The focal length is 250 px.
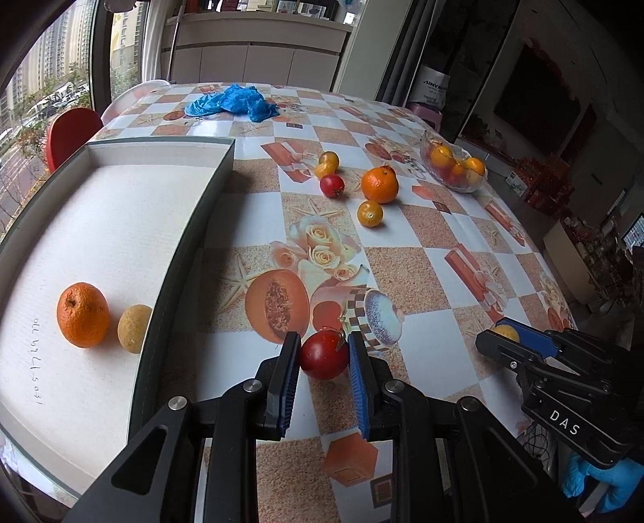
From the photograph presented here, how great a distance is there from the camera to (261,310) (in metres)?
0.151

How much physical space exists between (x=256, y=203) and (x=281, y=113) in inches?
10.58

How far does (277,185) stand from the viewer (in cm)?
22.7

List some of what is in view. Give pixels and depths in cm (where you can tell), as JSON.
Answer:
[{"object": "yellow fruit", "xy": [134, 328], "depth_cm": 9.7}, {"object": "red tomato", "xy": [323, 355], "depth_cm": 10.9}, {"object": "white tray", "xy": [100, 225]}]

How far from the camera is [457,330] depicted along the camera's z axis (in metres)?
0.178

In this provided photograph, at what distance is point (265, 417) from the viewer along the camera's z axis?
2.78 inches

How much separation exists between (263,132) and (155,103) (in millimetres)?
296

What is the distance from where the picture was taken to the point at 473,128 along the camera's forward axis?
1.945 meters

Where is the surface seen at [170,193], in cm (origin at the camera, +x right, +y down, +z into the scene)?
(-14.1, -7.5, 18.7)

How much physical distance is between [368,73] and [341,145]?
1383mm

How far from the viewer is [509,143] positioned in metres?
2.114

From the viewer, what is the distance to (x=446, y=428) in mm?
63

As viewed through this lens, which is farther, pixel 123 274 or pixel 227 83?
pixel 227 83

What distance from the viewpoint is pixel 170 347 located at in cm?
12.1

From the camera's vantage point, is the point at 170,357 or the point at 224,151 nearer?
the point at 170,357

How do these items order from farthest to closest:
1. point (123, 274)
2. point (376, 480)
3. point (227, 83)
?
1. point (227, 83)
2. point (123, 274)
3. point (376, 480)

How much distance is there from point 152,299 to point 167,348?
0.111 feet

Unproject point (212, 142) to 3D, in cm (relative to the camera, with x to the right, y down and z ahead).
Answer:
(-11.1, -13.1, 20.3)
